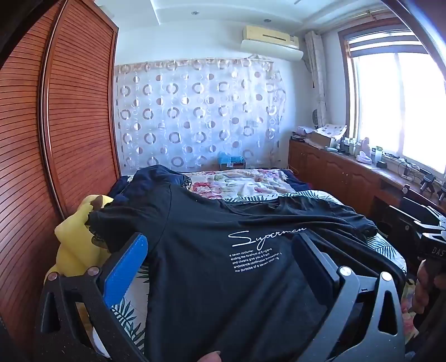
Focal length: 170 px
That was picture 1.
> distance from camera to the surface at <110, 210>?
11.9 inches
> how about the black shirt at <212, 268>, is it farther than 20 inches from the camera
no
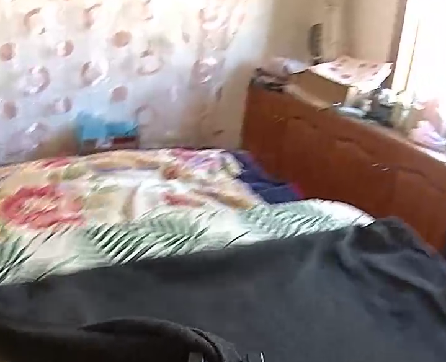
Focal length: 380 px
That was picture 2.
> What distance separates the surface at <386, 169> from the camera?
56.5 inches
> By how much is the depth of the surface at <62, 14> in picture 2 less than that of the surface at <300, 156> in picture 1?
10.9 inches
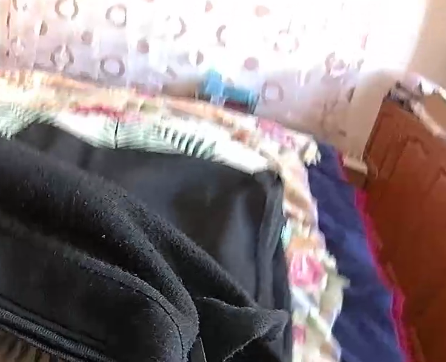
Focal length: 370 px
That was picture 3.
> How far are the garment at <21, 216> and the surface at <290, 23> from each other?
81.4 inches
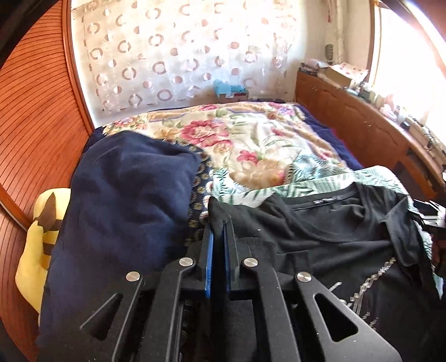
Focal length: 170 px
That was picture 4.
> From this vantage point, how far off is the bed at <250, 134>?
32.5 inches
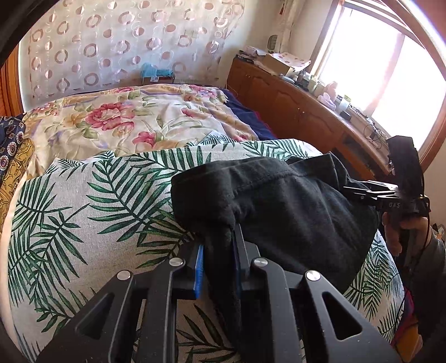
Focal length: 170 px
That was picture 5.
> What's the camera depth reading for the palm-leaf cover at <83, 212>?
4.8 inches
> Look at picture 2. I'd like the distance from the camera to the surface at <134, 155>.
53.0 inches
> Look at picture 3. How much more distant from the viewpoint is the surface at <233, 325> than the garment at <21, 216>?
1.5 inches
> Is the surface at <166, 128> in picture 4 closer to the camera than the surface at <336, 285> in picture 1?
no
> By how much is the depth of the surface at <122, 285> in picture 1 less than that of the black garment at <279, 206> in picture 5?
2.8 inches
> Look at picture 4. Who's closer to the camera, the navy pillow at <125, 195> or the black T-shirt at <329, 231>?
the navy pillow
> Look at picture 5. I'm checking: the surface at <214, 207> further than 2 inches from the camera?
yes
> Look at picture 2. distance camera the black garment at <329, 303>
12.5 inches
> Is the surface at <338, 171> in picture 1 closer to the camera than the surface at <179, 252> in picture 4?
no
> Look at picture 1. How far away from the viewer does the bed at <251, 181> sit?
50.9 inches
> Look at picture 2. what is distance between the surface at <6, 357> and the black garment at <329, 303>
10.7 inches
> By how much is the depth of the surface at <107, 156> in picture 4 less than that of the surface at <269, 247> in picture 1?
6.5 inches
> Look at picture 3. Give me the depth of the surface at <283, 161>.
48.2 inches
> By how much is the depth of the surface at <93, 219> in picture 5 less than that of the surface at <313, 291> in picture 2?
8.3 inches
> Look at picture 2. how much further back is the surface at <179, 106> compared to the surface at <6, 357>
74.5 inches
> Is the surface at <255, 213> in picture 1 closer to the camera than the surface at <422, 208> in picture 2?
yes
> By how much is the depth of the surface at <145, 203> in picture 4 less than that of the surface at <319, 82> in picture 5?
40.4 inches
